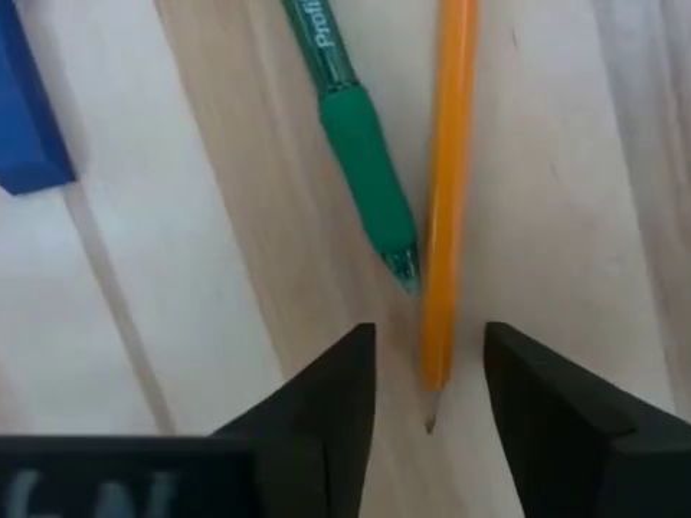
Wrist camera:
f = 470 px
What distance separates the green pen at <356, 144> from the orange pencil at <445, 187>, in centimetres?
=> 1.8 centimetres
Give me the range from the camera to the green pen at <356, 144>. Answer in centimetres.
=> 8.7 centimetres
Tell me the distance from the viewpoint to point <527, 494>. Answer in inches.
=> 3.2 inches
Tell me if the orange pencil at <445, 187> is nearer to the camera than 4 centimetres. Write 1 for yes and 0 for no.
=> 0
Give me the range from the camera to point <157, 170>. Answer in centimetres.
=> 10.2 centimetres
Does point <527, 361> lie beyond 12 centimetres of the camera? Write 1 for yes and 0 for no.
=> 0
